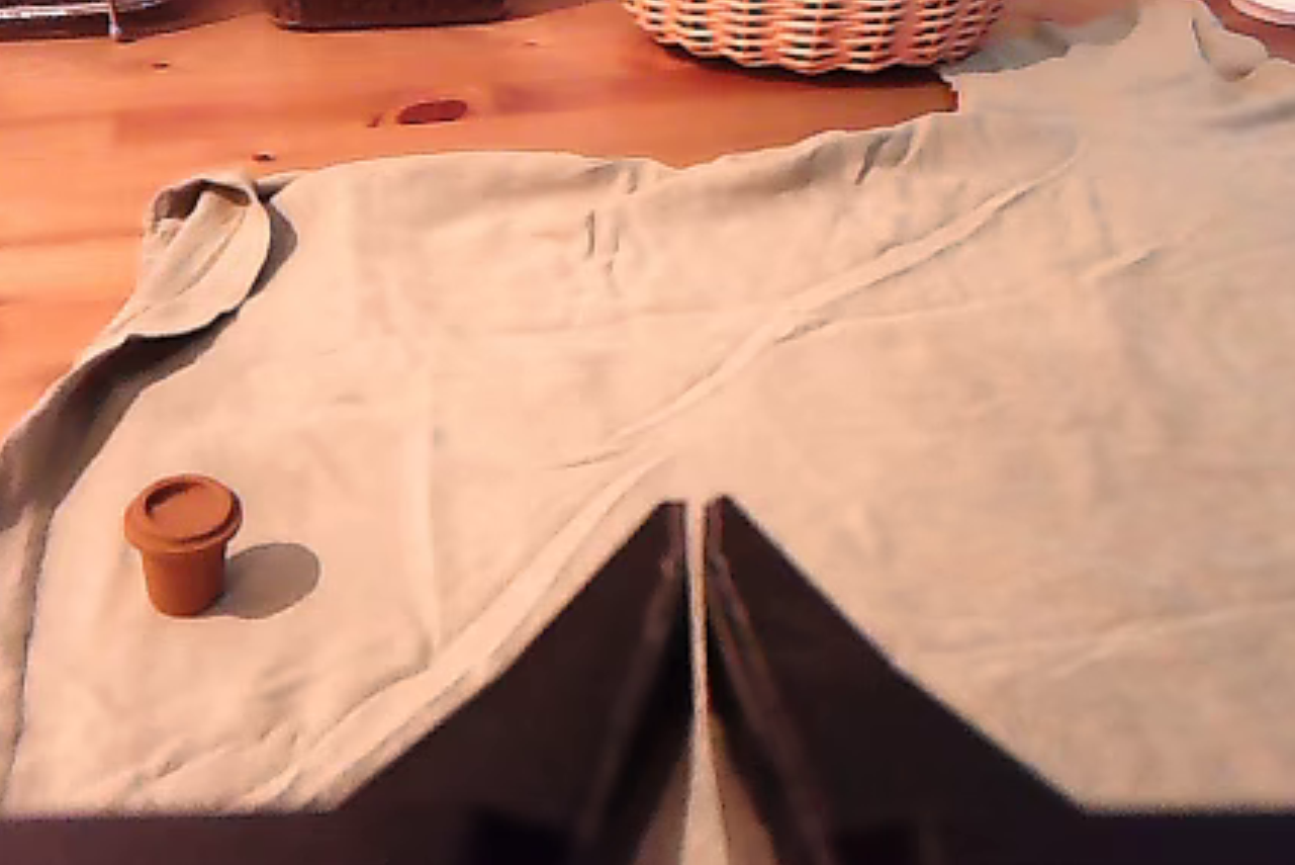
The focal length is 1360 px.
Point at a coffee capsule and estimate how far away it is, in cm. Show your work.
Pixel: (183, 538)
Edge pixels: (183, 474), (183, 617)
Apparent span = 617 - 474 = 143 px
Actual span ≈ 3.9 cm
Distance from the camera = focal length · actual span / apparent span = 1360 · 3.9 / 143 = 37.1 cm
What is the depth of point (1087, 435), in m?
0.469
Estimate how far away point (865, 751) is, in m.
0.082
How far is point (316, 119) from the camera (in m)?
0.676
